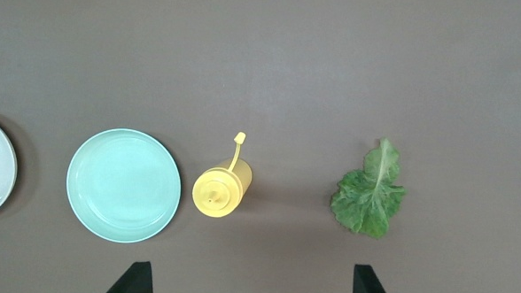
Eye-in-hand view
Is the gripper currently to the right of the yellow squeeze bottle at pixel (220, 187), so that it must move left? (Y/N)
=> Y
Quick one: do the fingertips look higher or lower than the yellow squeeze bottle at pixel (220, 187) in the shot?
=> lower
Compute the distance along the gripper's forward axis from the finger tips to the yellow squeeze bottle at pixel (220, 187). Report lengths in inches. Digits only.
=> 10.6
